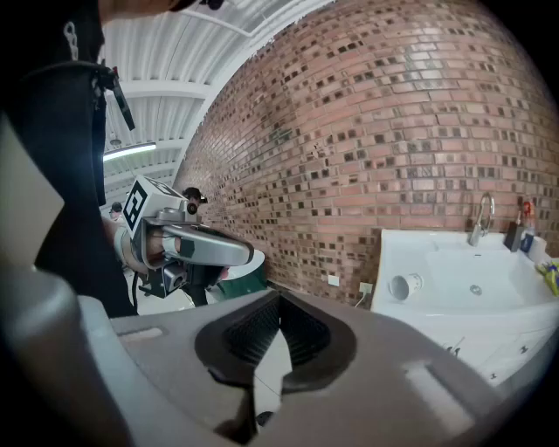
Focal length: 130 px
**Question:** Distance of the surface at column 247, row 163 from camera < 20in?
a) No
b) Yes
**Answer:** a) No

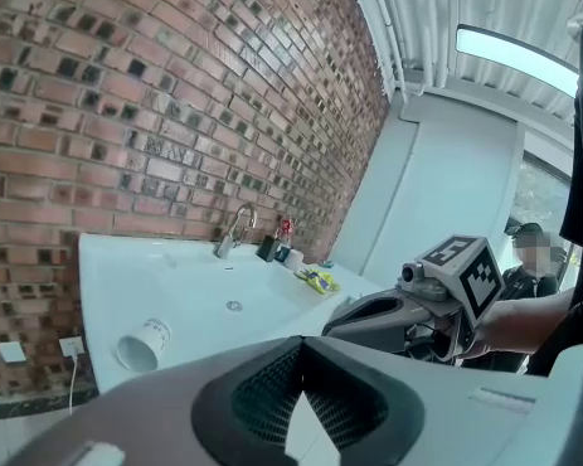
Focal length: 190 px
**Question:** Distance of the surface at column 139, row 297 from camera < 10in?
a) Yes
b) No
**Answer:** b) No

